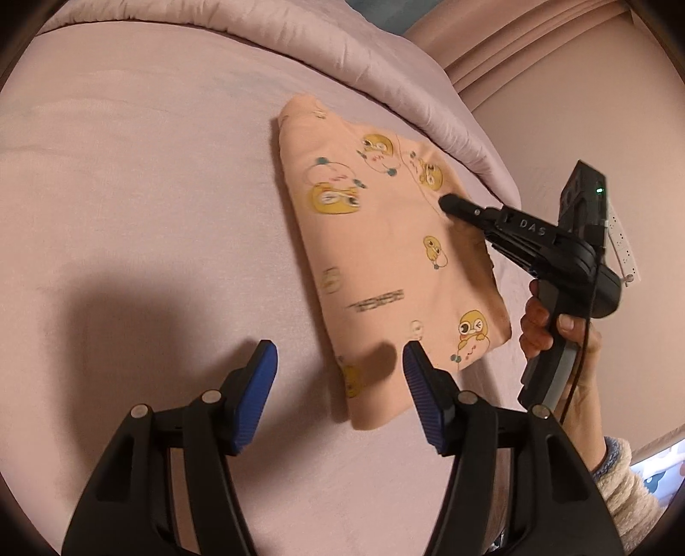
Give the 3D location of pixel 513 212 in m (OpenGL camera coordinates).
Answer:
(0.117, 0.046, -0.150)

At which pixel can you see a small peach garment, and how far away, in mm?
(385, 257), 144 mm

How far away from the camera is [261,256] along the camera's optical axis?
0.131 metres

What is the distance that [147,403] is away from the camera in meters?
0.072

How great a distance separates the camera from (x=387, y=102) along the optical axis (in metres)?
0.325

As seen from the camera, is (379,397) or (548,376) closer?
(379,397)

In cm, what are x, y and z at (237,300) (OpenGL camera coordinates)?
(-4.9, -1.0, -11.4)

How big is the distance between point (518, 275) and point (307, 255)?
0.468 meters

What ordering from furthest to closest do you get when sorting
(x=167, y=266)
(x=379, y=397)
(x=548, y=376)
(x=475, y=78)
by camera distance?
(x=475, y=78), (x=548, y=376), (x=379, y=397), (x=167, y=266)

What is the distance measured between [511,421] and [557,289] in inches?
5.52

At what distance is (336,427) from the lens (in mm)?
119

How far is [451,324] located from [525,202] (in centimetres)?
104.6

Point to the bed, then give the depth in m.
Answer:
(129, 193), 0.092 m

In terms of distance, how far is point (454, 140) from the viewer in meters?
0.411

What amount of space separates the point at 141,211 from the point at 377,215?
0.428ft

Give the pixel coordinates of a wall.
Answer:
[578, 107]

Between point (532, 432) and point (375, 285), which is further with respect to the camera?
point (375, 285)

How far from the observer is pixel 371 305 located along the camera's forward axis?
5.10 inches

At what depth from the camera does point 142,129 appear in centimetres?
10.4

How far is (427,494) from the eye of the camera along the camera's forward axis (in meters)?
0.131
